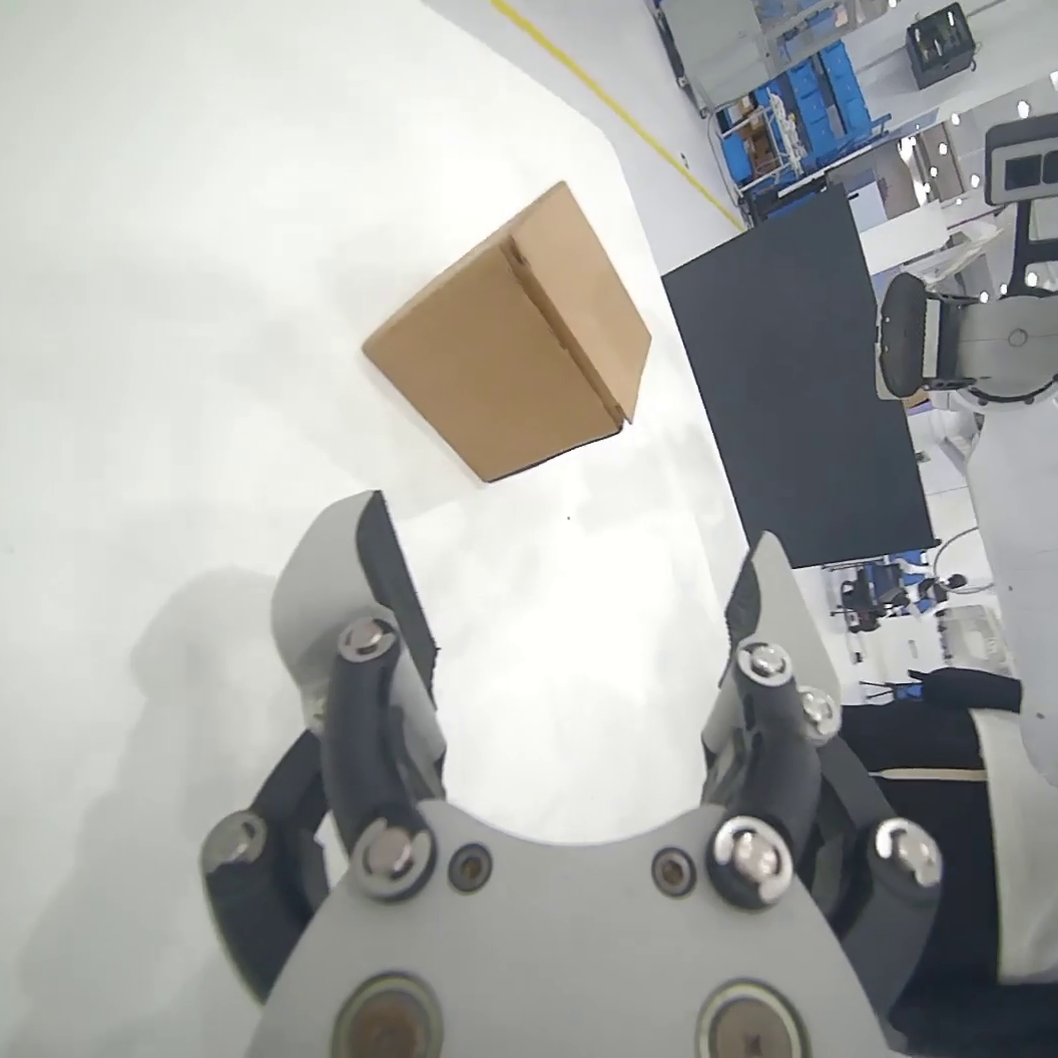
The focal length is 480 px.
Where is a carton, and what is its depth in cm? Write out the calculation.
Location: (517, 343)
Opposite edges: (458, 260), (600, 440)
Span in the image = √((600 - 458)² + (440 - 260)²) = 229 px
Physical span ≈ 8.5 cm
Depth = focal length · physical span / span in the image = 480 · 8.5 / 229 = 17.8 cm
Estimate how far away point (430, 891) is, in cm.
5.6
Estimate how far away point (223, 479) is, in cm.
15.0
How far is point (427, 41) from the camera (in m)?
0.28
